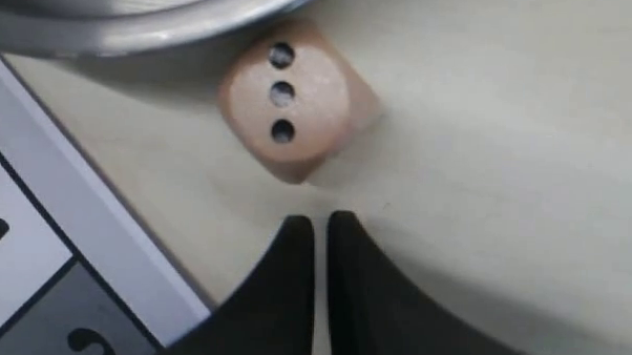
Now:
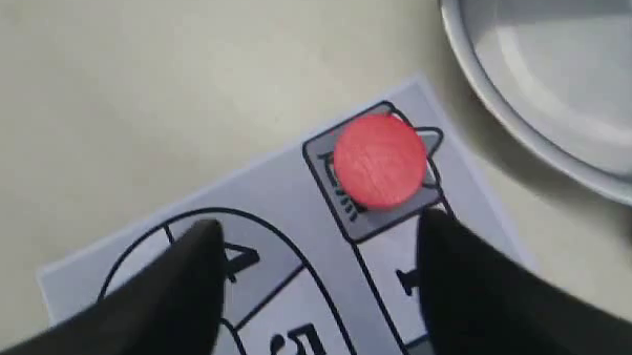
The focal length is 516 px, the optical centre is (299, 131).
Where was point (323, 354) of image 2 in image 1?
out of view
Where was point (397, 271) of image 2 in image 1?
out of view
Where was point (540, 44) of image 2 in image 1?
out of view
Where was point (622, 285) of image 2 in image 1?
[245, 184]
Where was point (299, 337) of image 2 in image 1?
out of view
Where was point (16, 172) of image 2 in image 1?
out of view
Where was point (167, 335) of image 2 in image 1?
on the gripper
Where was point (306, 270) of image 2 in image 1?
out of view
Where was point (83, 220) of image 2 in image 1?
out of view
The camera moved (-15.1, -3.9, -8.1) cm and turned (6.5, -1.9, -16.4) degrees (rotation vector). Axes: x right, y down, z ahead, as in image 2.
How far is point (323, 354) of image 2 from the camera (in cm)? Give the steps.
Match in image 1: out of view, so can't triangulate
Depth: about 23.1 cm
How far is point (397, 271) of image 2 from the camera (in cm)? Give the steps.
Match in image 1: out of view, so can't triangulate
Depth: about 23.3 cm
